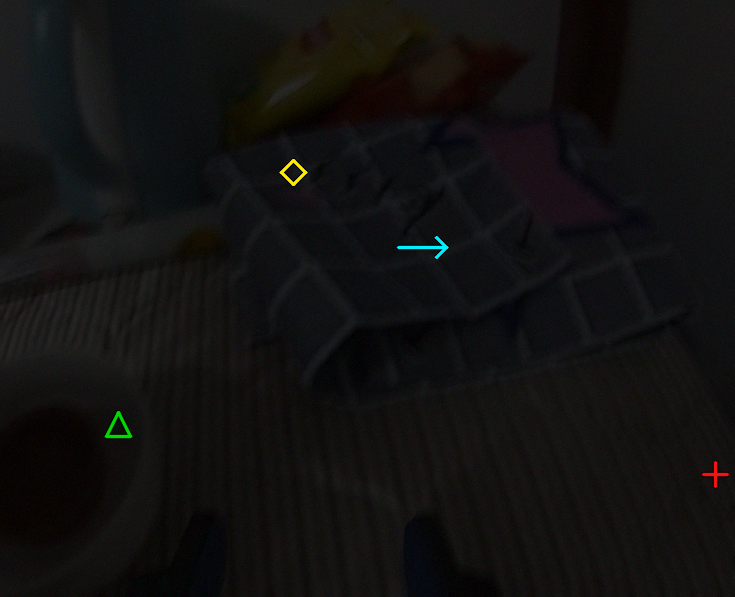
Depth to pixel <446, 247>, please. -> 31 cm
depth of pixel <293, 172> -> 33 cm
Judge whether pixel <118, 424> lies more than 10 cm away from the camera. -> Yes
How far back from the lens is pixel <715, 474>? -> 24 cm
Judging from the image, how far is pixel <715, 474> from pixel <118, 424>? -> 31 cm
